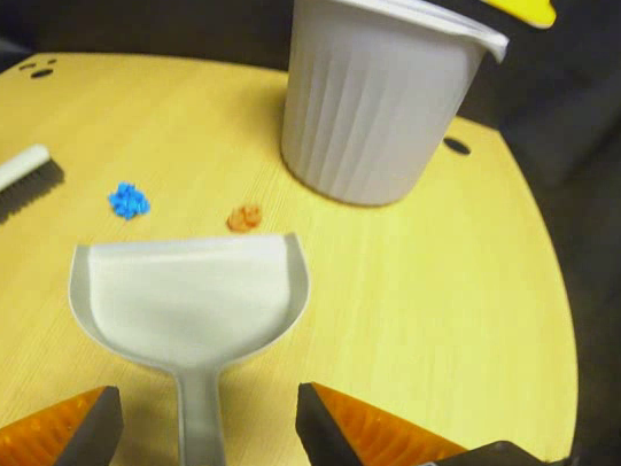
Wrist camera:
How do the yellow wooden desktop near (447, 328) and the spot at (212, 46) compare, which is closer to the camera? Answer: The yellow wooden desktop near (447, 328).
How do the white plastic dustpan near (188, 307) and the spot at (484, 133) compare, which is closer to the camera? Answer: The white plastic dustpan near (188, 307).
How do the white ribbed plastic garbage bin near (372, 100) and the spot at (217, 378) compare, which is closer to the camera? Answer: The spot at (217, 378).
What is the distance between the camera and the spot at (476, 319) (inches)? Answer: 14.6 in.
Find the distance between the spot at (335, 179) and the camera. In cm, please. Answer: 40.9 cm.
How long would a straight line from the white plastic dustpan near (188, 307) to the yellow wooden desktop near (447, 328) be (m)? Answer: 0.259 m.
